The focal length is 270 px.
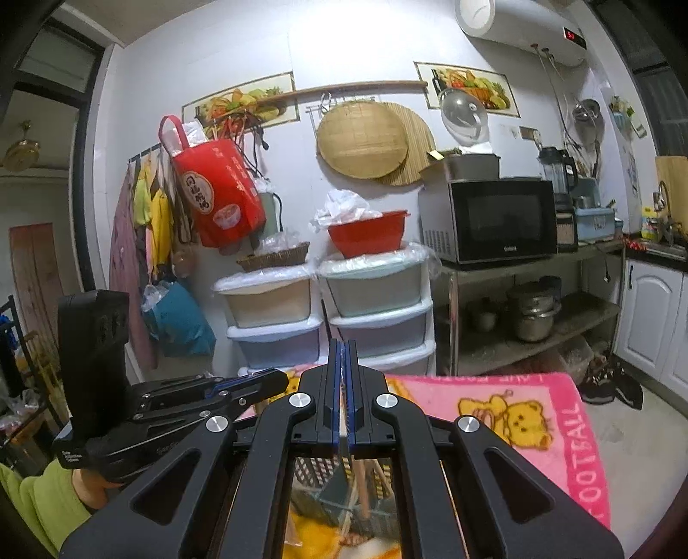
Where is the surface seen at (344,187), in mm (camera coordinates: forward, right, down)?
(1062, 12, -401)

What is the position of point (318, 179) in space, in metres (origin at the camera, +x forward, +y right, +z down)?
(1.052, -0.096, -0.436)

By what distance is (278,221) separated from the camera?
1080 mm

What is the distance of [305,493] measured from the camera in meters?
0.26

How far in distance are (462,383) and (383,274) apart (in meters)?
0.37

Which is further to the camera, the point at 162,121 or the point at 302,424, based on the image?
the point at 162,121

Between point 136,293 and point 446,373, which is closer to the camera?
point 446,373

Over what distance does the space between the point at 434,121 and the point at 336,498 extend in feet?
4.42

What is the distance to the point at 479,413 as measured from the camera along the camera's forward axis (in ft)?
1.48

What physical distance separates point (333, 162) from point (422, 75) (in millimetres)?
680

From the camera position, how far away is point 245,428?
72mm

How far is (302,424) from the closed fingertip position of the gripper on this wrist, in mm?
59

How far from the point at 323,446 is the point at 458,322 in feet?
2.65

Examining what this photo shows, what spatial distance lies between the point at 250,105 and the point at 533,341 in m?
1.59

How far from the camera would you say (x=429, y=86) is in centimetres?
96.3

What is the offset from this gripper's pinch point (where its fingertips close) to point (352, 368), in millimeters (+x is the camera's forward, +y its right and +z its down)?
(-31, 3, -3)

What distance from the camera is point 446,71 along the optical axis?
94.2 cm

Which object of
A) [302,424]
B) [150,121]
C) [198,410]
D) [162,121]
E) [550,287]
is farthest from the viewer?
[150,121]

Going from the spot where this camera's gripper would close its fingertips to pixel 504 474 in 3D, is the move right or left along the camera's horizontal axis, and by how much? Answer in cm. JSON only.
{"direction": "right", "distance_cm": 4.2}

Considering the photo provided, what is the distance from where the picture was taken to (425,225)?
1007mm

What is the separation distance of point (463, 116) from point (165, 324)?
156.6 cm

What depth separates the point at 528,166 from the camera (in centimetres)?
104.4

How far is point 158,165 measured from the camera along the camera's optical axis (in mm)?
975

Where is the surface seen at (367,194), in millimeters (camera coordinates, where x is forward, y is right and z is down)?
(1069, 112, -373)

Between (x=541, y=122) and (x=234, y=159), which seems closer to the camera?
(x=234, y=159)

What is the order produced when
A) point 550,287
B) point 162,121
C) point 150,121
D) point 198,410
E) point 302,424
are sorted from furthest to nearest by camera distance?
point 150,121 > point 550,287 > point 162,121 > point 198,410 > point 302,424

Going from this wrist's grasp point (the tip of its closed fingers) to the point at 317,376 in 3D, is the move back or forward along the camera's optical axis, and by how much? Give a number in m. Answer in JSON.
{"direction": "back", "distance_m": 0.034}
